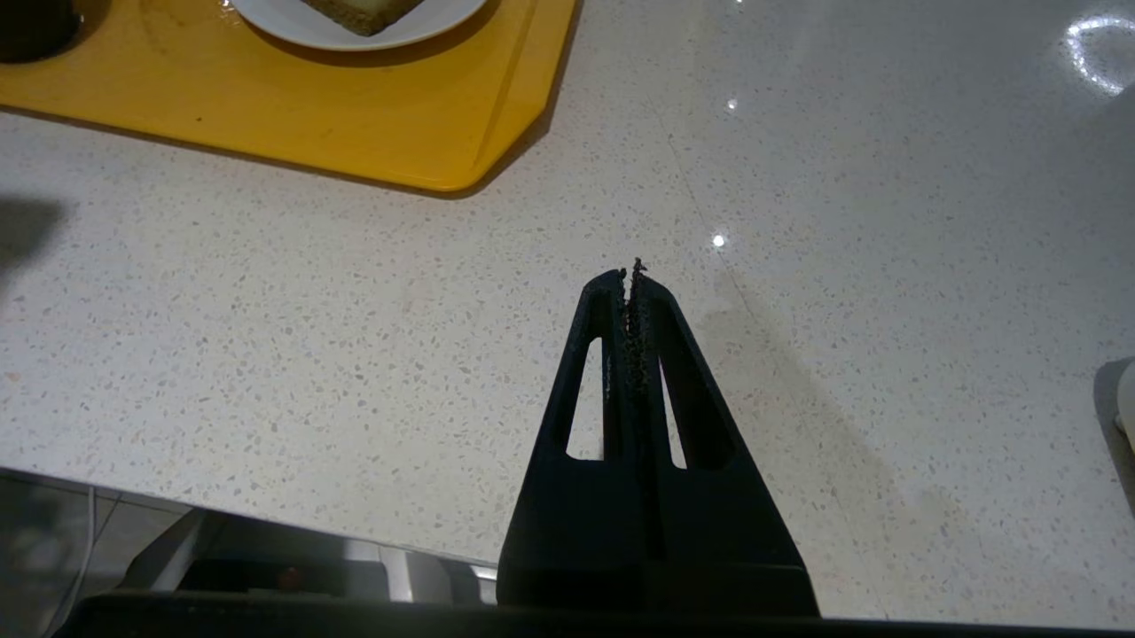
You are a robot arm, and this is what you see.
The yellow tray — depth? 366 mm
